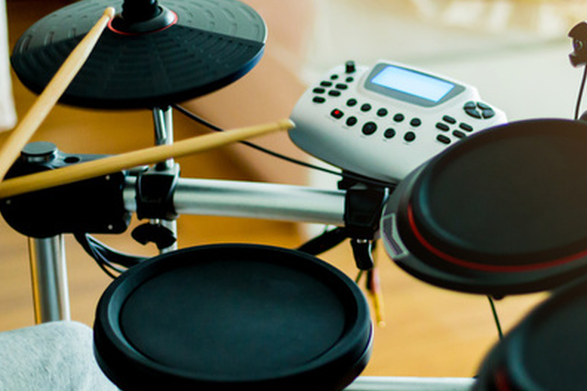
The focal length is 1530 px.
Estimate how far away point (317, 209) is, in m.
1.652
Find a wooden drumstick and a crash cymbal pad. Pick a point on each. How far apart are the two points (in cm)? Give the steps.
Wooden drumstick: at (134, 160), depth ~ 146.7 cm
Crash cymbal pad: at (146, 48), depth ~ 162.9 cm
Offset across the image ~ 12.2 cm
Depth offset = 162.9 - 146.7 = 16.2 cm
Distance = sqrt(offset across the image**2 + depth offset**2) = sqrt(12.2**2 + 16.2**2) = 20.3 cm
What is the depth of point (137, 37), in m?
1.641
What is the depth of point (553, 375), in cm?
112.9
